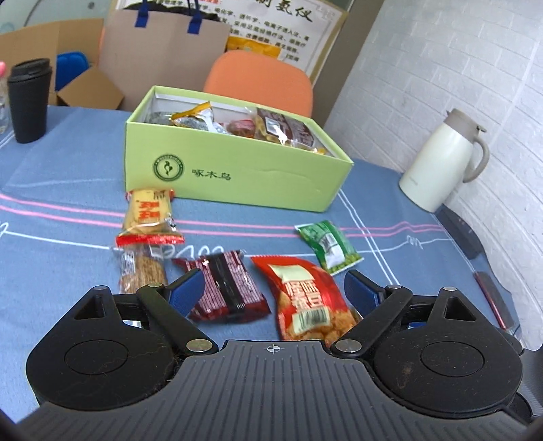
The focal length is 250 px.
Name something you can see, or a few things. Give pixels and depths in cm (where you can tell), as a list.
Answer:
- orange cracker pack [149,217]: 19.6 cm
- clear-wrapped biscuit stick [142,271]
- dark red wrapped bar [223,288]: 19.5 cm
- bench [68,210]: 20.6 cm

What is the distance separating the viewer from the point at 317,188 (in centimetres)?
33.8

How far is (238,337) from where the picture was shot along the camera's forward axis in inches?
7.50

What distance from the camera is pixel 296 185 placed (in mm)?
326

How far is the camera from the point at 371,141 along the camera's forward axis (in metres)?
0.899

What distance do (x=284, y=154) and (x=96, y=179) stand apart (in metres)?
0.238

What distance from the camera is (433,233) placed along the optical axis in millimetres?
480

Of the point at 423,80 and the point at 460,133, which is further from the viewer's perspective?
the point at 423,80

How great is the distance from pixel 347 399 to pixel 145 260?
18.4cm

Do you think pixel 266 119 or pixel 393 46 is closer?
pixel 266 119

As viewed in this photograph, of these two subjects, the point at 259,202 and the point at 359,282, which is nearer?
the point at 359,282

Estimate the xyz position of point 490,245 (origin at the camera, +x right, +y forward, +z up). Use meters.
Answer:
(0.526, 0.456, -0.077)

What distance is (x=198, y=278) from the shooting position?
0.123 metres

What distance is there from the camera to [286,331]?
192mm

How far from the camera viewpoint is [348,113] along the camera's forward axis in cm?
104.2

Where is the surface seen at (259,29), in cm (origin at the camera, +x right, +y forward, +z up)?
(-7.4, 83.8, 75.9)

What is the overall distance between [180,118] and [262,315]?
0.831ft

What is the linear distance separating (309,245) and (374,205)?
21.8 cm
